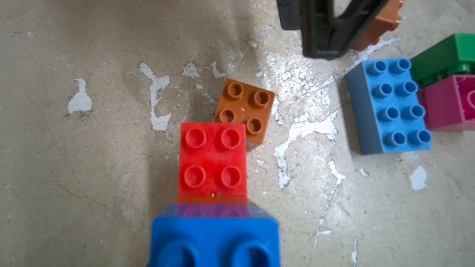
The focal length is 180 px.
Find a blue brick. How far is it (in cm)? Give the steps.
Pixel: (389, 111)
Edge pixels: (378, 59), (398, 151)
Apparent size = √((398 − 378)² + (151 − 59)²) = 94 px
Actual size ≈ 6.1 cm
Distance from the camera = focal length × actual size ÷ apparent size = 180 × 6.1 ÷ 94 = 11.7 cm
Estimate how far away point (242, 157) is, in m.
0.085
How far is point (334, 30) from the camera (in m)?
0.072
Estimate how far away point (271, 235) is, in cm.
4.7
